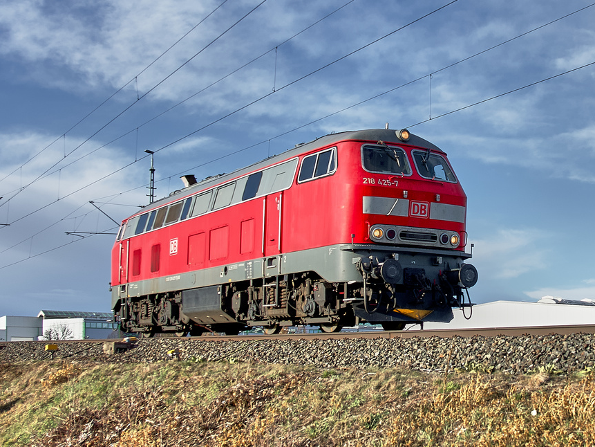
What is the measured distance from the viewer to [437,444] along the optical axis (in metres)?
8.14

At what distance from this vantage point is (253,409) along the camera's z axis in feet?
37.6

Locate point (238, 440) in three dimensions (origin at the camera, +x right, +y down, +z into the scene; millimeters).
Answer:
(-720, 2746, 10473)

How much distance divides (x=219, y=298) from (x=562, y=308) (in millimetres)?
25944

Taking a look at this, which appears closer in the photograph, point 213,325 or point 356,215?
point 356,215

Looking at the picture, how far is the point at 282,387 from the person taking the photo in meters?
11.8

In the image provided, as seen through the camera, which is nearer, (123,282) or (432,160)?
(432,160)

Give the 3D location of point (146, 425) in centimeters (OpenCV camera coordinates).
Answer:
(-226, 308, 1286)

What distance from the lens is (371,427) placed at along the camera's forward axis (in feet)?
30.2

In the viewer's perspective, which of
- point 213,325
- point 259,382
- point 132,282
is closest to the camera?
point 259,382

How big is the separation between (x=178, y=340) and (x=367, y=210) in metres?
8.76

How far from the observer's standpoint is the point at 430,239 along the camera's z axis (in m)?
17.7

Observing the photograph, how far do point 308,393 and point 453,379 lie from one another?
217cm

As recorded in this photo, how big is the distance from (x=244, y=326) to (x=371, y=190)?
8.26 meters

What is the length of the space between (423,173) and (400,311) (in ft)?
11.1

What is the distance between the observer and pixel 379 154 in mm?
17394

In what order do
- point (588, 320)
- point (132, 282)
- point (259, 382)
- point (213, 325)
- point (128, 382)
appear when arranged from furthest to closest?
point (588, 320) → point (132, 282) → point (213, 325) → point (128, 382) → point (259, 382)

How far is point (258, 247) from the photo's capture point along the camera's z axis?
19810 mm

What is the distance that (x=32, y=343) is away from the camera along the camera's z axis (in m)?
33.9

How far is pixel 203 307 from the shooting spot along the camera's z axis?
2329 cm

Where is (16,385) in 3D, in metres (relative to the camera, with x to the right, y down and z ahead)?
(-6.93, 4.02, 21.44)

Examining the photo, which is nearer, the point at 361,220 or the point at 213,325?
the point at 361,220

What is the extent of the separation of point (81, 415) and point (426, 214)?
8.03m
